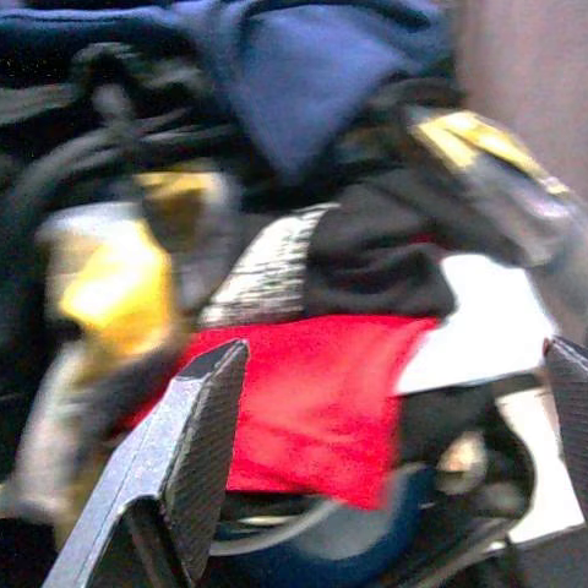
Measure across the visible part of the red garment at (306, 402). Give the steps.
Real span: about 6.8 cm
Opposite edges: (301, 493), (311, 319)
Span in pixels = sqrt((311 - 301)^2 + (493 - 319)^2) = 174 px
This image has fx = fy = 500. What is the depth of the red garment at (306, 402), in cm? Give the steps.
Depth = focal length * real span / span in pixels = 500 * 6.8 / 174 = 19.5 cm
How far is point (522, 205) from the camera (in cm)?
25.9
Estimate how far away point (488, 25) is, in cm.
91.2
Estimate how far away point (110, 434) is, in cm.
18.9
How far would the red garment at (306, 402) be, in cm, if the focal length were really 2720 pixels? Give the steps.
Depth = focal length * real span / span in pixels = 2720 * 6.8 / 174 = 106.3 cm
